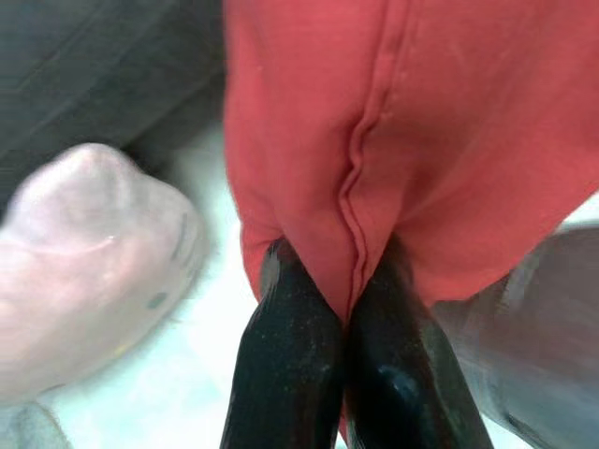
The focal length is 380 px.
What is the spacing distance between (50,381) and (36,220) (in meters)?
0.245

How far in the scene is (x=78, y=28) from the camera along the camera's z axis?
338 mm

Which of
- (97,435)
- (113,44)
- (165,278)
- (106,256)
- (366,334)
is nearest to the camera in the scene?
(366,334)

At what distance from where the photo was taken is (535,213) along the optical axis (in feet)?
0.295

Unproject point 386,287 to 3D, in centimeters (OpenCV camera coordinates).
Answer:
(1.3, 1.0, 6.1)

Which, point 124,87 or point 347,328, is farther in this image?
point 124,87

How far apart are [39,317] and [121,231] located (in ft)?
0.423

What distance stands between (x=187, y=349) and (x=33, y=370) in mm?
239

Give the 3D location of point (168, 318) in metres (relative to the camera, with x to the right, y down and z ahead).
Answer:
(-0.240, 0.170, 0.667)

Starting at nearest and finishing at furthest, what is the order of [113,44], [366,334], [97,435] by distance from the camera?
[366,334] → [113,44] → [97,435]

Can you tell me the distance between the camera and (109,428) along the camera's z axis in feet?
2.118

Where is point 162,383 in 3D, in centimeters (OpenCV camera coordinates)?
(-24.6, 27.7, 65.1)

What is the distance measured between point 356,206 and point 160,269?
0.525 m

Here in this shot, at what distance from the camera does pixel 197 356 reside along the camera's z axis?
65.6cm

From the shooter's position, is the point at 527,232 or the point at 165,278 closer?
the point at 527,232

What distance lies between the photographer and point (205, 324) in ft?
2.187

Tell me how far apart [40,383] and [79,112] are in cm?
35.7

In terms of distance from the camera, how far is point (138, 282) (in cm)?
50.2

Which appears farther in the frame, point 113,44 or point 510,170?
point 113,44

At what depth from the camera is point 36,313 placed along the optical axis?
1.396 ft

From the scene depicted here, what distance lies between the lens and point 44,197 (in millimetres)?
390

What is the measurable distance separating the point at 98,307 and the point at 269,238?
0.461 metres

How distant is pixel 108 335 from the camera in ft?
1.703
